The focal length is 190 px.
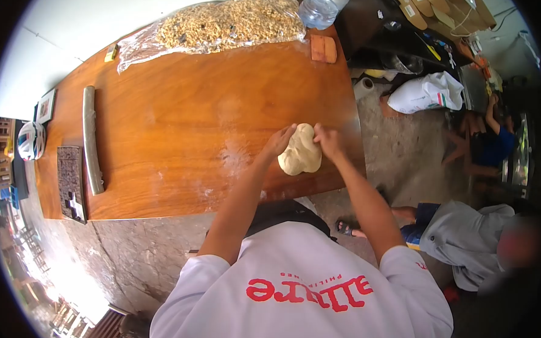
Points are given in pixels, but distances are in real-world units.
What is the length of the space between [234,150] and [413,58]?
4.690 feet

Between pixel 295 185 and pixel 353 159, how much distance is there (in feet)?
0.855

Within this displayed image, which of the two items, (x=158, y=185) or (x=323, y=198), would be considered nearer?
(x=158, y=185)

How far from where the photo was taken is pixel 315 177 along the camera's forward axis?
70.6cm

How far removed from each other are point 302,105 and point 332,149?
24.9 cm

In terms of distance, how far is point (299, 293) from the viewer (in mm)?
205

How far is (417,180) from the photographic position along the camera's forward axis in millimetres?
1577

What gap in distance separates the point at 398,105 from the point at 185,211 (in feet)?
6.153

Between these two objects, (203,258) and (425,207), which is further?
(425,207)

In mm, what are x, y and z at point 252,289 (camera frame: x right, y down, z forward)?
(-24, 162, 213)

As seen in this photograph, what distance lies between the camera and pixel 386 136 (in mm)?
1530

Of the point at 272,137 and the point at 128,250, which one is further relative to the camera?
the point at 128,250

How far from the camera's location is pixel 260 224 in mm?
495

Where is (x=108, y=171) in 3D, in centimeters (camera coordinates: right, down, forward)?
(-74.1, 2.0, 61.5)

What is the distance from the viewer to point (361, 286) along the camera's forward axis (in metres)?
0.201

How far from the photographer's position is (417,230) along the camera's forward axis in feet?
2.960

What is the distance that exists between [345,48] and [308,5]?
46.1 cm

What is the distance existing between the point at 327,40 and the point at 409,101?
1118 millimetres

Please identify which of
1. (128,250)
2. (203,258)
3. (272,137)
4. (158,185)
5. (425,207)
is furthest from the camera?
(128,250)

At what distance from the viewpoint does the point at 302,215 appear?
52.3 centimetres

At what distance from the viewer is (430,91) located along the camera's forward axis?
93.9 cm

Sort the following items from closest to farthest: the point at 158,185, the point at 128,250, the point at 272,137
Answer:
the point at 272,137
the point at 158,185
the point at 128,250

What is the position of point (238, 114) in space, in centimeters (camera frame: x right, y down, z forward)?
(-11.4, -19.5, 65.0)
